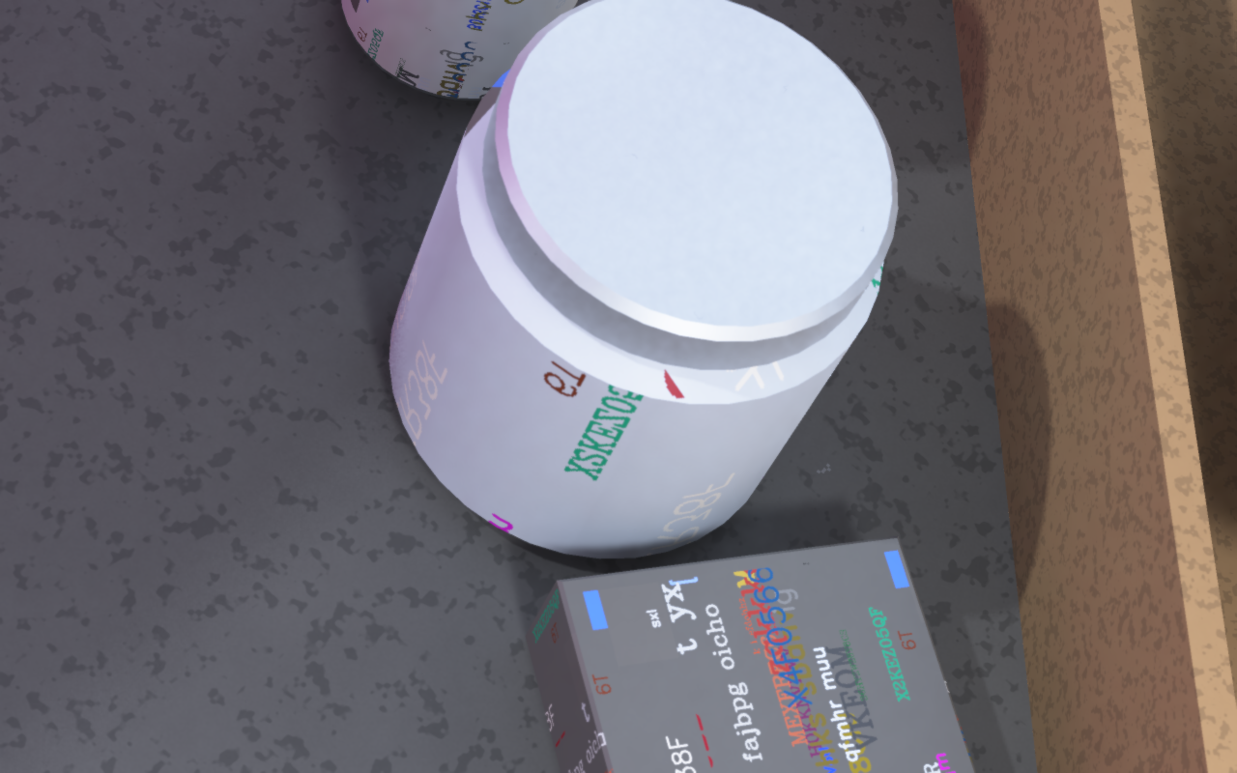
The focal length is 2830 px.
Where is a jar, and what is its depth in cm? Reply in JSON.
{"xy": [641, 273], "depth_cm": 52.6}
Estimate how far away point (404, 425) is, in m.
0.599
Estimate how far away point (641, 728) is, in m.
0.554
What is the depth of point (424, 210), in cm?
63.5
